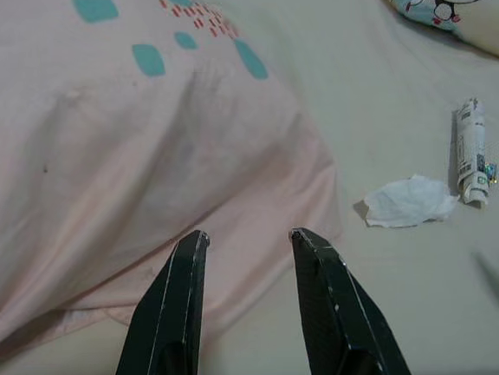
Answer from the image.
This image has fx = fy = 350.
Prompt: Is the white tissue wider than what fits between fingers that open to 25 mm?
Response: yes

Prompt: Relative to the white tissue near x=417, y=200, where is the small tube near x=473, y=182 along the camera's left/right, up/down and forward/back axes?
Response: right: 64 mm, up: 16 mm and forward: 18 mm

